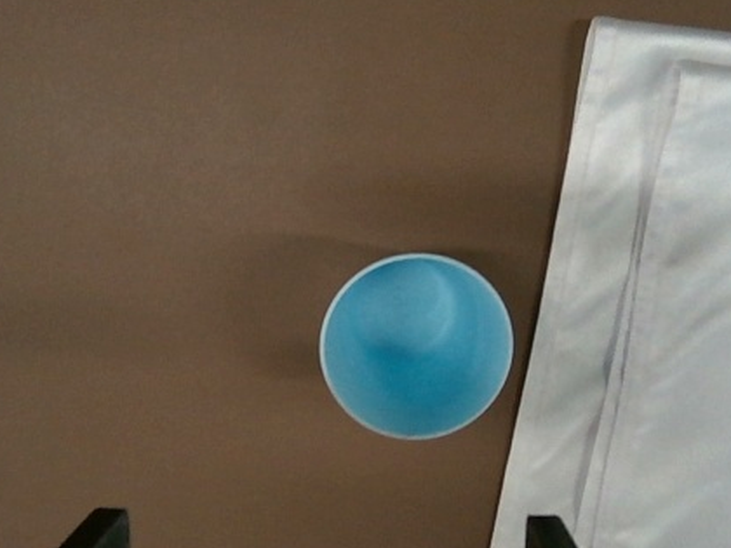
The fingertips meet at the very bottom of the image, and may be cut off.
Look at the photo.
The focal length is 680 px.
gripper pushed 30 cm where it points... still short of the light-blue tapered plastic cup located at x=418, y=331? nope
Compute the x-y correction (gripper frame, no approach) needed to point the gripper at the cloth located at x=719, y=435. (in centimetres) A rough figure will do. 20 cm right, 3 cm down
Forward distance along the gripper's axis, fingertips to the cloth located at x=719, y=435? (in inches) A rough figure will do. about 8 in
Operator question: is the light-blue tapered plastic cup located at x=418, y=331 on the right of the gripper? yep
